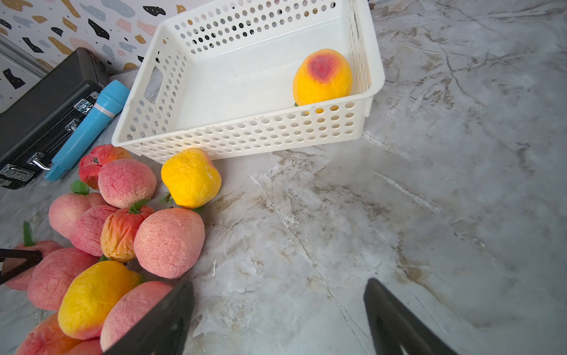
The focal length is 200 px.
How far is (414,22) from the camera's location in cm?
29.3

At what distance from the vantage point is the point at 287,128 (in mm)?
216

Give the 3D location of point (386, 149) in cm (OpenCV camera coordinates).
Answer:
(12.7, -2.9, 23.6)

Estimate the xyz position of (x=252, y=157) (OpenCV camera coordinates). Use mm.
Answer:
(-39, -26, 290)

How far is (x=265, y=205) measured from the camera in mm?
257

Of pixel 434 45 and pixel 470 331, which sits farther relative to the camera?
pixel 434 45

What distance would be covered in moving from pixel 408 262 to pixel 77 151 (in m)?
0.597

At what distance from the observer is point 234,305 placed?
223mm

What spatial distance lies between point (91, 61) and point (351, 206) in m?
0.657

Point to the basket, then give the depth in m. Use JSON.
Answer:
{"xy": [245, 123], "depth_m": 0.210}

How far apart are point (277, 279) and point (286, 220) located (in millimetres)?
61

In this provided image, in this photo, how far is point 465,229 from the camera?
0.186m

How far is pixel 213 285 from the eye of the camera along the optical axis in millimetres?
238

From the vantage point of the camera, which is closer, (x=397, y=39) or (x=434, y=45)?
(x=434, y=45)

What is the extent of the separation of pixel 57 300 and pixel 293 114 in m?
0.342

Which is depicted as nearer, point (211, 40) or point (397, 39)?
point (397, 39)

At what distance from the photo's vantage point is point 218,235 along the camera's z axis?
0.858 ft

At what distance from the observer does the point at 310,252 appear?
8.65 inches
